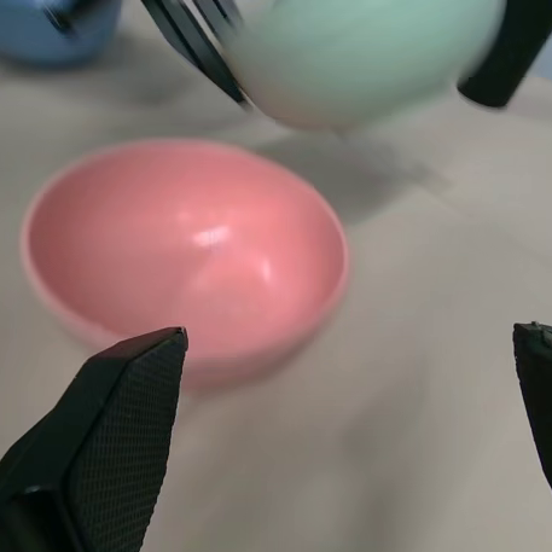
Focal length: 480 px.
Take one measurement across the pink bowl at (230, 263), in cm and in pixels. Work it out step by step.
True size ~ 13.4 cm
Edge pixels: (28, 214), (343, 291)
Size in the image = sqrt((343 - 28)**2 + (291 - 214)**2) = 324 px
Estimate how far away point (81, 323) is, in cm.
17.1
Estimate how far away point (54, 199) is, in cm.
20.5
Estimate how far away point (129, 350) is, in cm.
8.1
